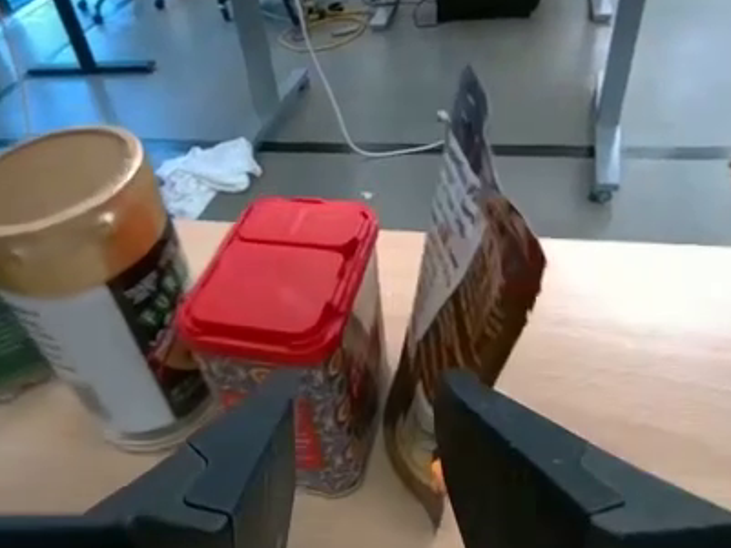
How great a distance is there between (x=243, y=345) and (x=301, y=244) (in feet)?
0.129

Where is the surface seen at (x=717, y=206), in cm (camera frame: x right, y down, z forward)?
(98.0, -18.8, 174.3)

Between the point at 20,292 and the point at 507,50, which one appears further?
the point at 507,50

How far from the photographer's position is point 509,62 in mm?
2547

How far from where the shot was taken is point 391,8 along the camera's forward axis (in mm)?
3097

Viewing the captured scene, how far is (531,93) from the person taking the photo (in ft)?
7.656

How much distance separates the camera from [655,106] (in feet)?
7.124

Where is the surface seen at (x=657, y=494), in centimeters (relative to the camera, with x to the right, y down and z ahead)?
(3.0, 2.3, 6.3)

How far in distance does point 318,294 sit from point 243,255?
3.0 centimetres

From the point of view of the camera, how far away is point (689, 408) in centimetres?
22.0

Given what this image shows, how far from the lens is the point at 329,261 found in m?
0.175

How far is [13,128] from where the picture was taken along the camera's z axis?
8.626 ft

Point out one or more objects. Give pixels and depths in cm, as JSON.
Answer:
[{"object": "brown packet", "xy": [463, 281], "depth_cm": 15.6}, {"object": "tan-lidded jar", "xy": [126, 335], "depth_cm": 18.1}, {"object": "red tin", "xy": [330, 408], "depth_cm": 16.9}]

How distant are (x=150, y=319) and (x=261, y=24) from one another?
2.126 metres

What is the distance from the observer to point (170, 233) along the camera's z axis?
0.613ft

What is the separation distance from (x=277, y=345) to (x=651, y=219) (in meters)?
1.781

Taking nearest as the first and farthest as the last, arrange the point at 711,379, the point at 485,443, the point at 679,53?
the point at 485,443 → the point at 711,379 → the point at 679,53

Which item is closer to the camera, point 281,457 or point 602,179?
point 281,457
